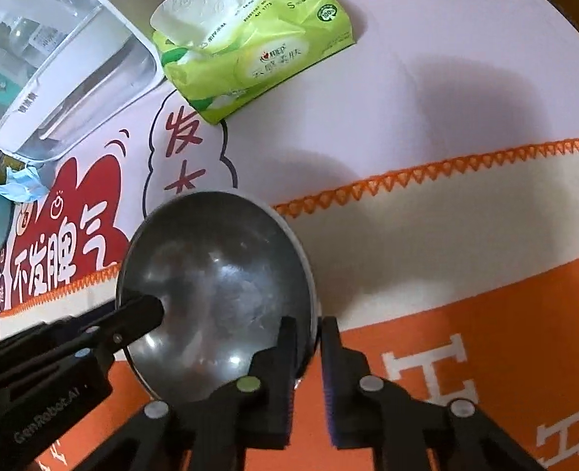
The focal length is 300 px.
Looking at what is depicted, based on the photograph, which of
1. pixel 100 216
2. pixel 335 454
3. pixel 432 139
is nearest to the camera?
pixel 335 454

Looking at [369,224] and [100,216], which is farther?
[100,216]

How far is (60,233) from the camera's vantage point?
26.7cm

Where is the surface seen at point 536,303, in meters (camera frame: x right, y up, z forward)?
(0.141, -0.037, 0.124)

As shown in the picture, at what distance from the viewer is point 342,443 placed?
2.45 inches

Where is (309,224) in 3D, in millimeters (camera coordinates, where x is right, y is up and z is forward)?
(12, 7, 177)

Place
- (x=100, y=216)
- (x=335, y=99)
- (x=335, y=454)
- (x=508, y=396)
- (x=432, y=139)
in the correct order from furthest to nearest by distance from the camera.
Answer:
1. (x=100, y=216)
2. (x=335, y=99)
3. (x=432, y=139)
4. (x=335, y=454)
5. (x=508, y=396)

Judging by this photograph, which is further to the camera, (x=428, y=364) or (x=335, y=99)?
(x=335, y=99)

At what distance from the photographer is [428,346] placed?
0.141m

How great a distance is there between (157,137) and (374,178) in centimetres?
19.1

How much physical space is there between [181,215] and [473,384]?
0.183 metres

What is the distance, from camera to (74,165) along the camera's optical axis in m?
0.285

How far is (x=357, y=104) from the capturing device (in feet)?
0.609

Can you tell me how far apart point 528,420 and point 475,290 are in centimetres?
9.5

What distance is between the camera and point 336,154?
0.182m

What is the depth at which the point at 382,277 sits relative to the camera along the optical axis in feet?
0.517

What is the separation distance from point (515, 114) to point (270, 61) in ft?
0.563

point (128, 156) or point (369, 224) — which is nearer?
point (369, 224)

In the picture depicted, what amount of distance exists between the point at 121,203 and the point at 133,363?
0.506 ft

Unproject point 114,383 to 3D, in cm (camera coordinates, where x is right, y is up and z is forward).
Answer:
(-15.3, -12.5, 20.2)

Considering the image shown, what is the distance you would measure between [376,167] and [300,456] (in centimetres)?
18.5

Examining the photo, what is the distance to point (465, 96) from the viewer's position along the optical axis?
0.163 metres

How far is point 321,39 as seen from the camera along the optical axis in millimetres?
175
